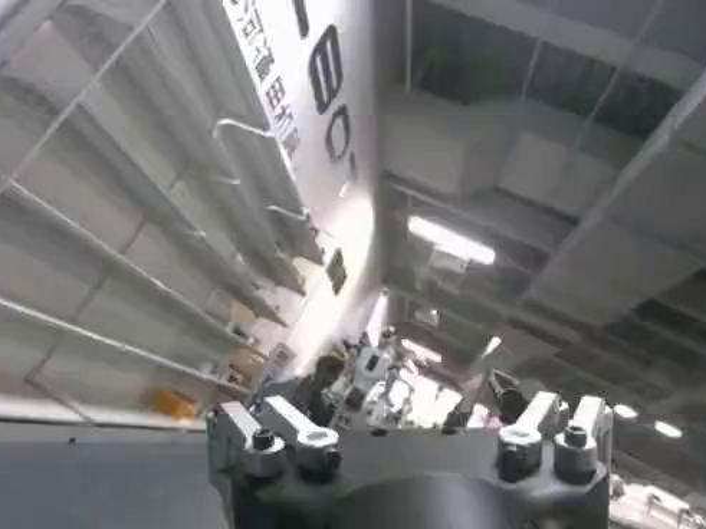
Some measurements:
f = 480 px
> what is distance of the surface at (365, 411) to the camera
about 16.6ft
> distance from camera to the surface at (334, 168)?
about 15.7ft
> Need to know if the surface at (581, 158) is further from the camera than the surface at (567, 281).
no
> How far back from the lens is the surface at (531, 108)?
about 15.5ft
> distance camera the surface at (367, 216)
about 22.6ft
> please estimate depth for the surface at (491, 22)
about 13.1ft
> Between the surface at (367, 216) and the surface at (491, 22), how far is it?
about 11.0ft
